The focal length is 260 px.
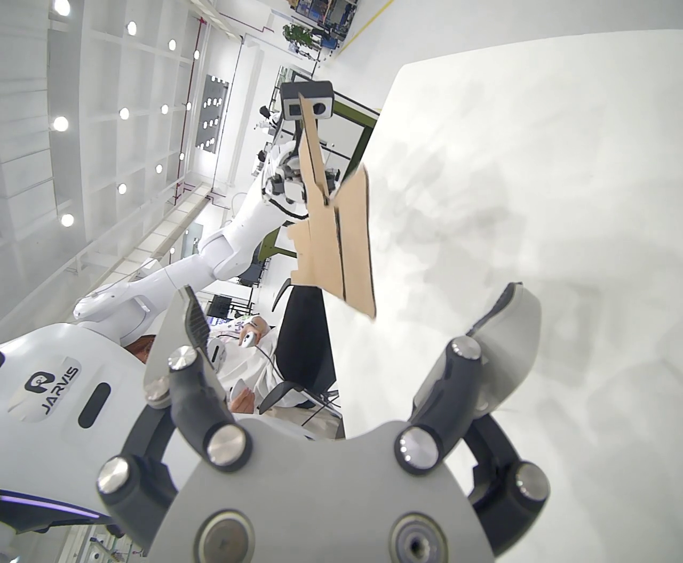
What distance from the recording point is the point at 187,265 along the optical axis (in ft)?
1.893

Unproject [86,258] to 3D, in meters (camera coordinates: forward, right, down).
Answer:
(4.673, -4.858, -0.170)

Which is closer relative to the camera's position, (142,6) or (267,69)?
(142,6)

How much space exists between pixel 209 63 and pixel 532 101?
773.7 centimetres

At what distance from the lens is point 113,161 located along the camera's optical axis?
477.0 cm

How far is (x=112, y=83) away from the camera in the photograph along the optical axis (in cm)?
421.4

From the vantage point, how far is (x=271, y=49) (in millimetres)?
5489

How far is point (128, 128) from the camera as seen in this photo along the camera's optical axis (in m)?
4.862

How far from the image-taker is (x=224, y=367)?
0.961 m

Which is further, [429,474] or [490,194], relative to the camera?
[490,194]

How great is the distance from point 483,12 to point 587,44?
5.958 feet

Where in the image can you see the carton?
[342, 246]

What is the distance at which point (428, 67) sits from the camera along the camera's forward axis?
0.454 metres

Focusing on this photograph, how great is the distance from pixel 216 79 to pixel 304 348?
285.70 inches

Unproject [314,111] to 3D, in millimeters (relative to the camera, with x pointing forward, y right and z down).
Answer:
(323, -27, -202)

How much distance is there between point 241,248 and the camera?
1.794ft

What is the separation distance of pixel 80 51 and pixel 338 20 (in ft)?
14.564

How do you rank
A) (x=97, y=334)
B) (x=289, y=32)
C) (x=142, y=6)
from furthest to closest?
1. (x=289, y=32)
2. (x=142, y=6)
3. (x=97, y=334)
